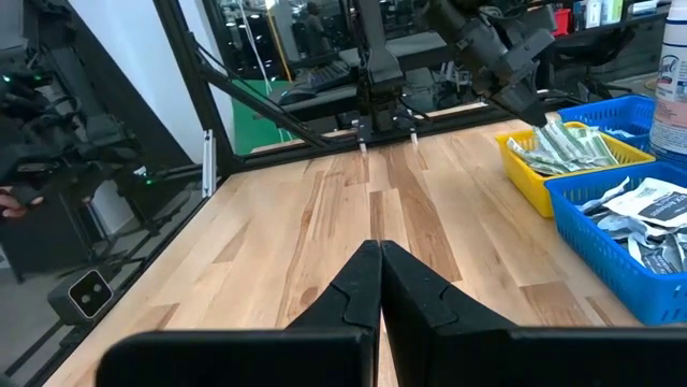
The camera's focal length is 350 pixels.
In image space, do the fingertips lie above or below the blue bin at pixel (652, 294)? above
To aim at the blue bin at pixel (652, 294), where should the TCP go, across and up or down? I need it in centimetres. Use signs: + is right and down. 18.7, 8.5
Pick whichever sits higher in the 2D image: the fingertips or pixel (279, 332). the fingertips
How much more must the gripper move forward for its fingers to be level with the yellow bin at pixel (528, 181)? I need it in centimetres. 27.7
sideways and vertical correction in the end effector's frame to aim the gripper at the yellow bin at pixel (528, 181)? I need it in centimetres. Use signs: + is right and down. 19.1, 6.9
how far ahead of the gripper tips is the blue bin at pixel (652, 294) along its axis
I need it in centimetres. 9.3
